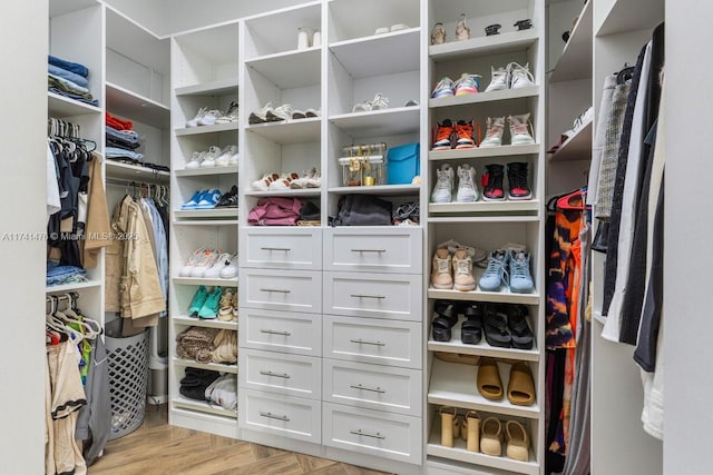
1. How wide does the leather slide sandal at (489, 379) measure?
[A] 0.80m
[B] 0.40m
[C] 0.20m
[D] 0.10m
D
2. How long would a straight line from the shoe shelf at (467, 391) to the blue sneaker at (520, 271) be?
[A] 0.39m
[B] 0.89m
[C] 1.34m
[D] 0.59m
D
